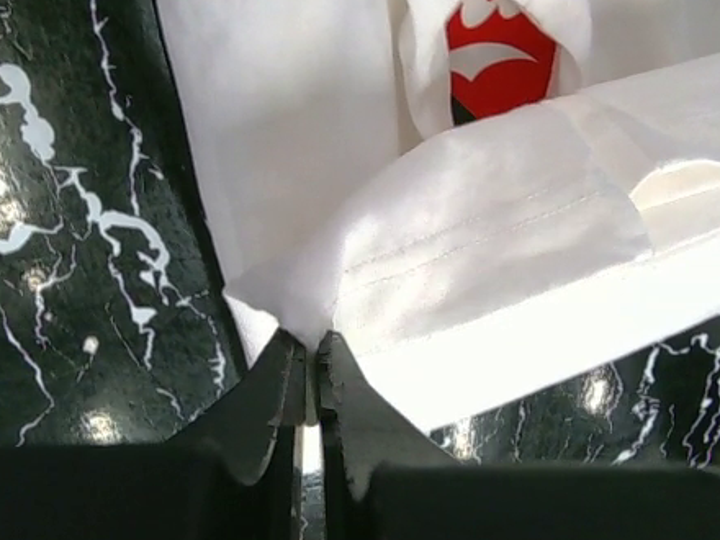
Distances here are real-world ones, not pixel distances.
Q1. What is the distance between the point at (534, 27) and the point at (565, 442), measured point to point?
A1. about 0.231 meters

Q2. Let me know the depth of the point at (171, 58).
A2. about 0.173 meters

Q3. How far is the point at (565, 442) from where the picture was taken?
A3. about 0.353 meters

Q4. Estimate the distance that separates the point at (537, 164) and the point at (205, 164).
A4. about 0.096 meters

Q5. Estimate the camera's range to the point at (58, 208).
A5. about 0.187 meters

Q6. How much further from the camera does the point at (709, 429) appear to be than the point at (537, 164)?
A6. about 0.243 meters

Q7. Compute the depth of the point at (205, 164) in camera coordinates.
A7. about 0.191 meters

